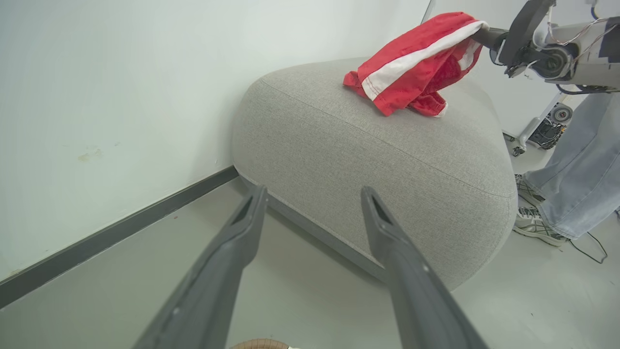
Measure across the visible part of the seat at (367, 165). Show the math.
True span ≈ 54.0 cm
Edge pixels: (231, 138), (517, 196)
Span in pixels = √((517 - 231)² + (196 - 138)²) = 292 px
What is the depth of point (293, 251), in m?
0.561
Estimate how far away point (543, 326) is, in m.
0.548
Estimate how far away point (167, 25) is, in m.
0.344
